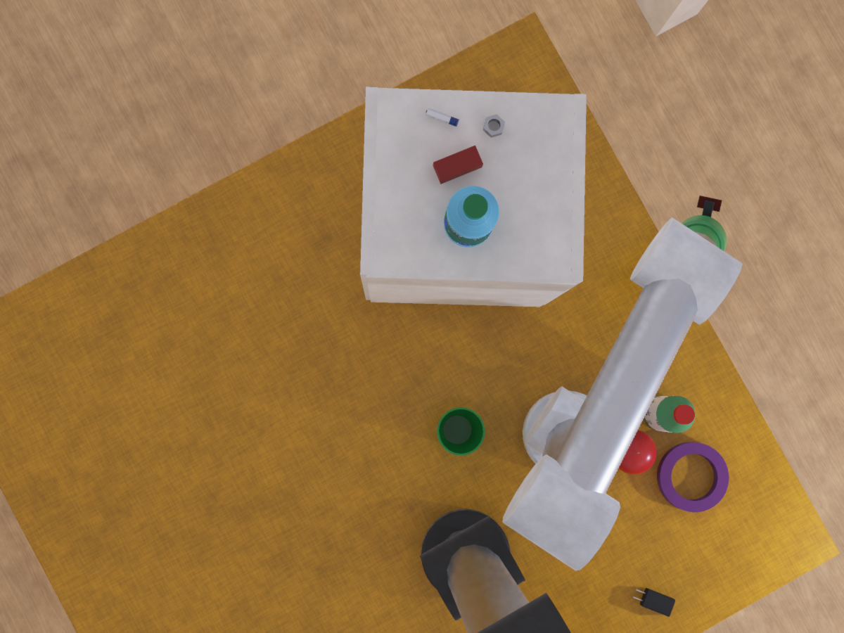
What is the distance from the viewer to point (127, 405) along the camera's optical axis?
2007 mm

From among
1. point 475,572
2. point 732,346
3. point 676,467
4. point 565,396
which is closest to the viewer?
point 475,572

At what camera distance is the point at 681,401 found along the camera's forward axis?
1.891m

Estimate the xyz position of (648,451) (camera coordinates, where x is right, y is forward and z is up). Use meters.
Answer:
(0.360, 1.961, -0.216)

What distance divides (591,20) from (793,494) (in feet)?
4.214

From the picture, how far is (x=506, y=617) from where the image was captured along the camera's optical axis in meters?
1.291

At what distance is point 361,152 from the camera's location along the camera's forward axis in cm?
204.6

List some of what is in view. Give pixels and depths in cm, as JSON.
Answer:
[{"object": "charger", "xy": [657, 602], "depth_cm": 198.4}]

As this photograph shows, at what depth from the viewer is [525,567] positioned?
2006mm

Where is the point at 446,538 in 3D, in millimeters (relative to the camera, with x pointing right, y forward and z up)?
(40, 1971, -355)

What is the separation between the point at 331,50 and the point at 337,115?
0.499 ft

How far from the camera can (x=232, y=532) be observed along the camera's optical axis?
1.998 meters

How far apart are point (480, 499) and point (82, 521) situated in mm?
647

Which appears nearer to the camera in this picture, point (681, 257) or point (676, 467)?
point (681, 257)

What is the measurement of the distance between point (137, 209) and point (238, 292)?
2.780ft

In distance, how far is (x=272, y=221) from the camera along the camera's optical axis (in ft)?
6.675

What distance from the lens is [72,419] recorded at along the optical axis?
2003mm

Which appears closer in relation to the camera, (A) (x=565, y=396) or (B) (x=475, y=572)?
(B) (x=475, y=572)
